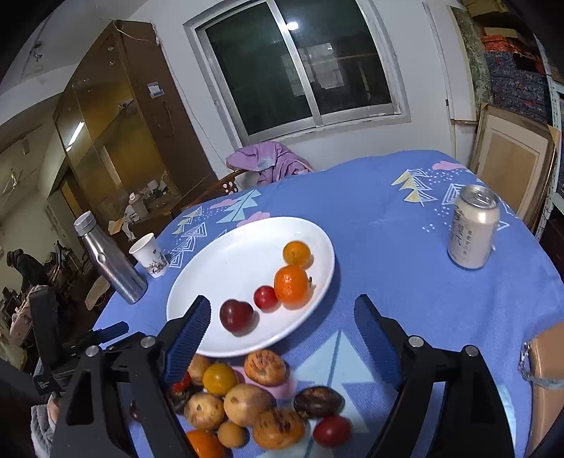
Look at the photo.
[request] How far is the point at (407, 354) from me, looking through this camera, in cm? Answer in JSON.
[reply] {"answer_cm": 6.4}
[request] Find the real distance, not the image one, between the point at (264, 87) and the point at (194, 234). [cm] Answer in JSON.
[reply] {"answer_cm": 123.6}
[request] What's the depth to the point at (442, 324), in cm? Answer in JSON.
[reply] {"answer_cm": 17.0}
